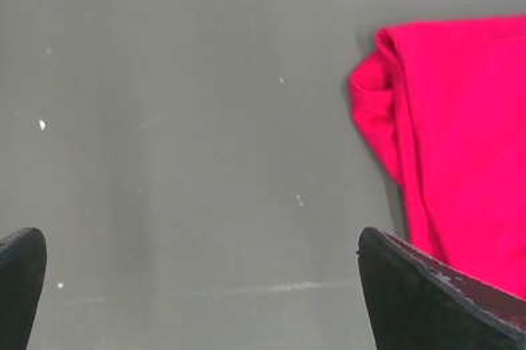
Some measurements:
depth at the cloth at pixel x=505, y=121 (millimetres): 364
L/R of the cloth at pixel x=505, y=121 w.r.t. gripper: right
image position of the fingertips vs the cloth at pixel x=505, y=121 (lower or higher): lower
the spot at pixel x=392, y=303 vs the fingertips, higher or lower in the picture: lower
